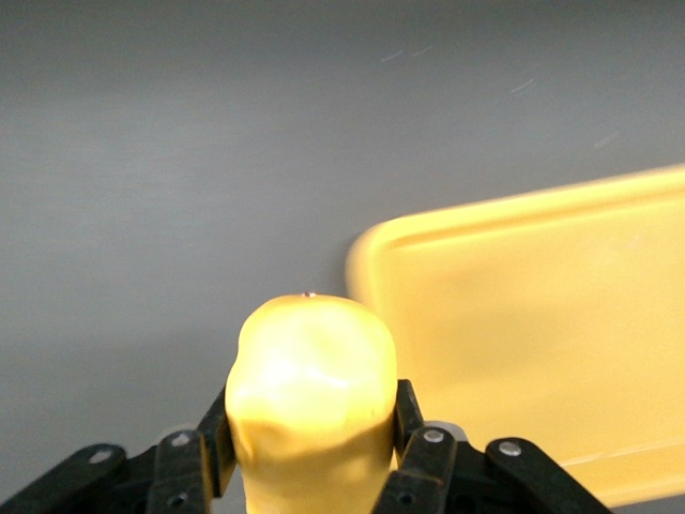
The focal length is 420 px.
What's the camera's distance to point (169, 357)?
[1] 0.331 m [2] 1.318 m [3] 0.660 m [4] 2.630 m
1
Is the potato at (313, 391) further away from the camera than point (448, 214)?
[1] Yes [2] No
2
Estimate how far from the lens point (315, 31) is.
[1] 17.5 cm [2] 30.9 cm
2
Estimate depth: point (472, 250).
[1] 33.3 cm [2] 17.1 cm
1
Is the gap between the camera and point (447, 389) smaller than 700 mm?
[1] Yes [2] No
1
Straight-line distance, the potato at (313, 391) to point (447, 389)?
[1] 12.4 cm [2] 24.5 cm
2
